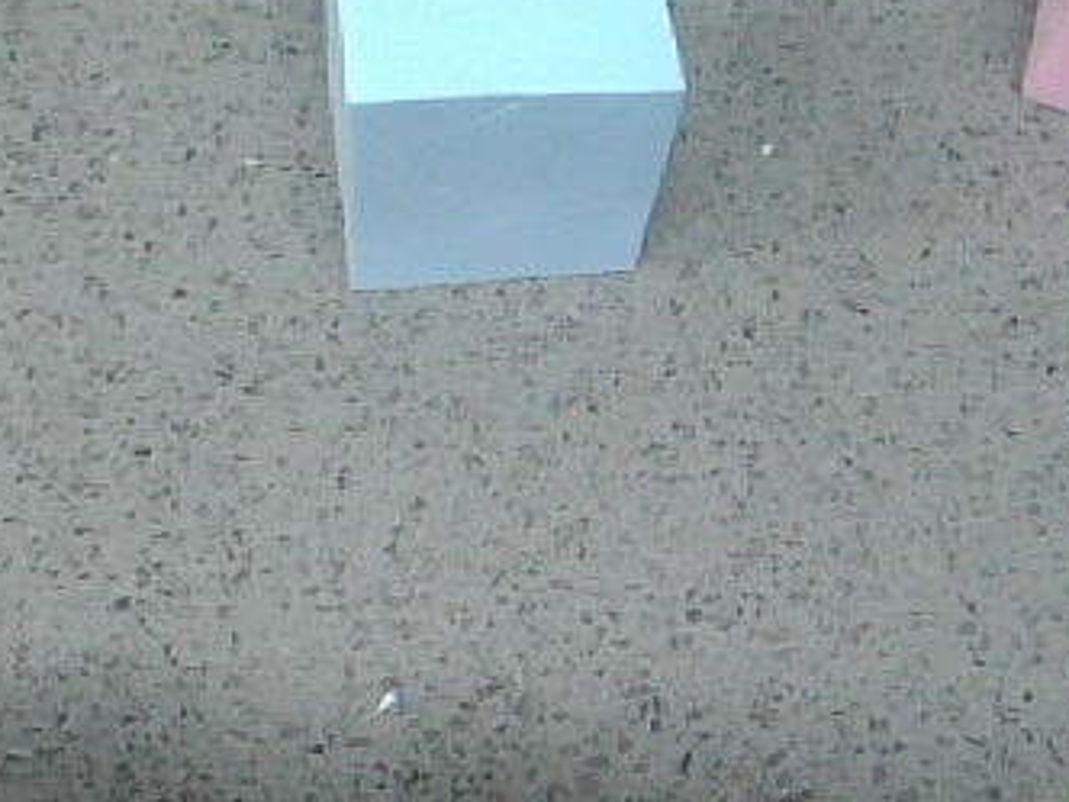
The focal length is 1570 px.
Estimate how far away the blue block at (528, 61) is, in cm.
27.8
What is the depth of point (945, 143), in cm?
35.6
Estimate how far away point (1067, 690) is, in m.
0.292
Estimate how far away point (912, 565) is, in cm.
30.2
